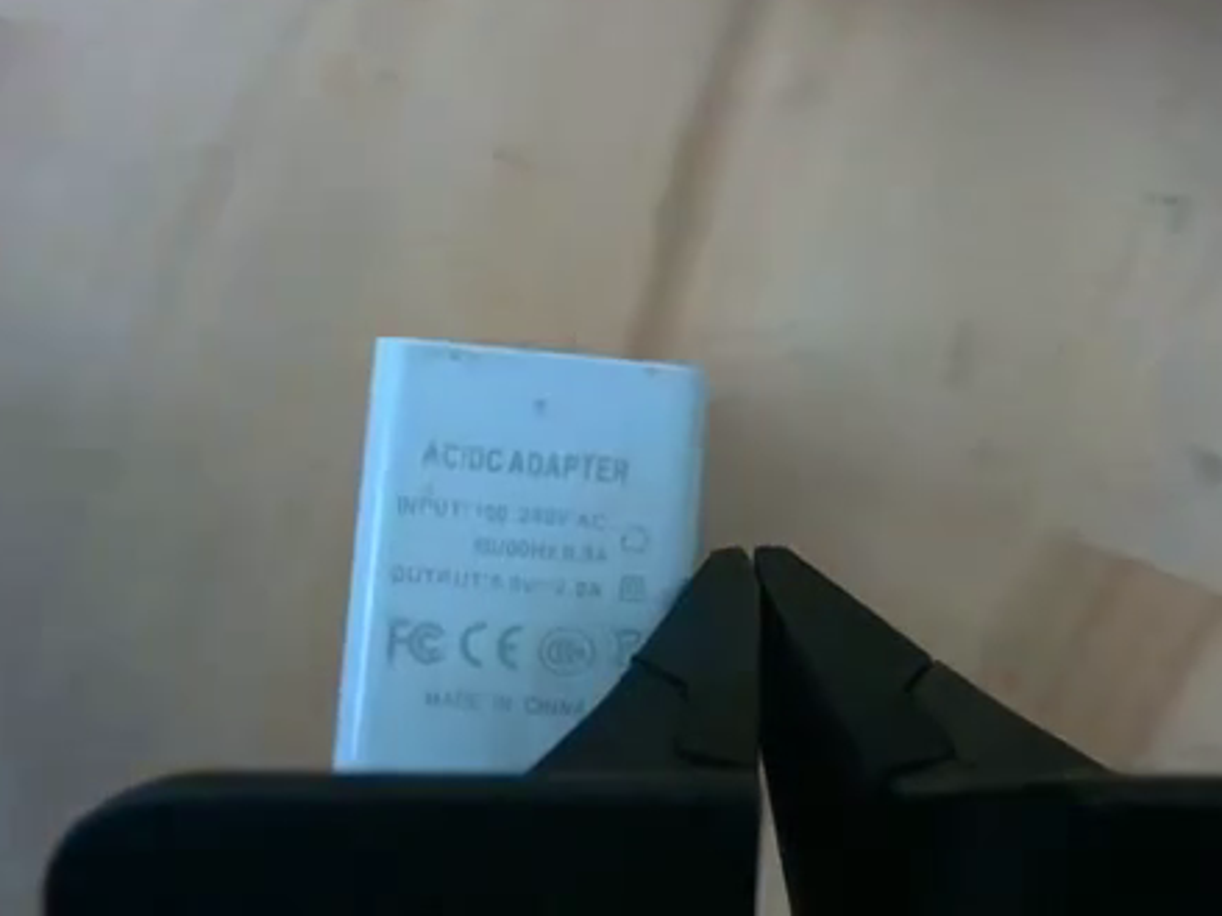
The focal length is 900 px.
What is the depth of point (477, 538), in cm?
9.2
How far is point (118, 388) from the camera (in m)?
0.107
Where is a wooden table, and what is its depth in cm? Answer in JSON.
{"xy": [1084, 332], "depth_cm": 12.1}
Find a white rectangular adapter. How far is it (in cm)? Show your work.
Position in the image: (505, 547)
Edges: (355, 551), (682, 582)
Apparent size = sqrt((682 - 355)^2 + (582 - 551)^2) = 328 px
Physical size: about 3.4 cm
Distance from the camera = focal length * physical size / apparent size = 900 * 3.4 / 328 = 9.3 cm
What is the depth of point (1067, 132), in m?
0.120
